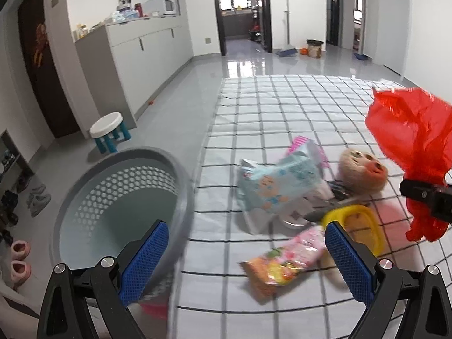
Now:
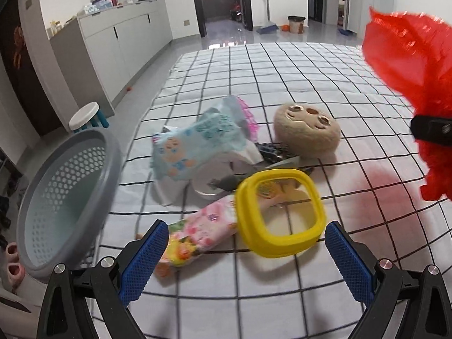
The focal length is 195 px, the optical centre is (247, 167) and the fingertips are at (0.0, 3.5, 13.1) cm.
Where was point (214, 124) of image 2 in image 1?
[305, 167]
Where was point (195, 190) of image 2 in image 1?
[283, 221]
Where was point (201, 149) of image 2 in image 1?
[294, 188]
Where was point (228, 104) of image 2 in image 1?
[309, 148]
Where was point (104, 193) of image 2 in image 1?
[185, 220]
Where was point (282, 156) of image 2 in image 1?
[348, 193]
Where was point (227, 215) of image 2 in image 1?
[318, 241]
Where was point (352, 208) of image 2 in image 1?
[396, 233]
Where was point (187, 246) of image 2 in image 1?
[290, 269]
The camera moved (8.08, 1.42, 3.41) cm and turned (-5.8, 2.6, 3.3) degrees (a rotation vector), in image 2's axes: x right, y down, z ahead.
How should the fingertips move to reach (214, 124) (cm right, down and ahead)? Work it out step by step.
Same point in image 1: (305, 167)
Lens distortion: small
With the camera's turn undone = (305, 167) rotated by (5.8, -2.6, -3.3) degrees = (295, 144)
Parallax in x = 295 - 214 = 81 px
Pixels from centre = 295 - 247 = 48 px
Depth = (focal length * move right - pixels from centre * move ahead) / parallax = (195 * 8.08 - 48 * 3.41) / 81 = (1575.6 - 163.68) / 81 = 1411.92 / 81 = 17.4 cm
Right of the camera = (x - centre x) * depth / focal length = (214 - 247) * 17.4 / 195 = -2.9 cm
Down from the camera = (y - centre y) * depth / focal length = (124 - 167) * 17.4 / 195 = -3.8 cm
Offset = (right, down, depth) - fingertips = (-2.9, -3.8, 17.4) - (0.0, 3.5, 13.1) = (-2.9, -7.3, 4.3) cm
Between the fingers? no
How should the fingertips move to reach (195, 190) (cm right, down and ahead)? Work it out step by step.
Same point in image 1: (283, 221)
Lens distortion: small
With the camera's turn undone = (283, 221) rotated by (5.8, -2.6, -3.3) degrees = (276, 198)
Parallax in x = 276 - 195 = 81 px
Pixels from centre = 276 - 247 = 29 px
Depth = (focal length * move right - pixels from centre * move ahead) / parallax = (195 * 8.08 - 29 * 3.41) / 81 = (1575.6 - 98.89) / 81 = 1476.71 / 81 = 18.2 cm
Right of the camera ~ -5.0 cm
Down from the camera ~ 2.3 cm
Offset = (right, down, depth) - fingertips = (-5.0, 2.3, 18.2) - (0.0, 3.5, 13.1) = (-5.0, -1.2, 5.1) cm
Between the fingers? no
